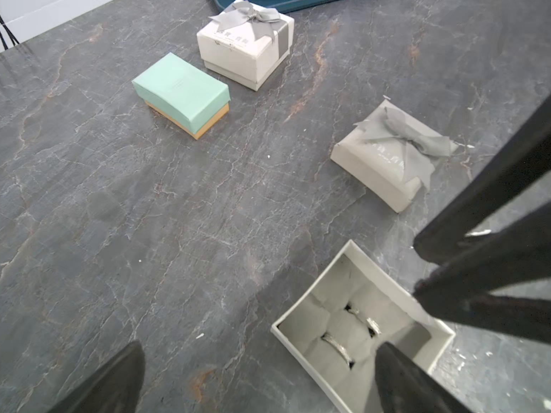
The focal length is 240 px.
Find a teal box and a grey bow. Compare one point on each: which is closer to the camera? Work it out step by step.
Teal box: pixel (178, 90), depth ≈ 22.1 cm
Grey bow: pixel (425, 146), depth ≈ 19.7 cm
Depths: 19.7 < 22.1
Closer to the camera: grey bow
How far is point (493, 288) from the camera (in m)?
0.08
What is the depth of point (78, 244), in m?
0.19
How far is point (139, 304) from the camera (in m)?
0.17
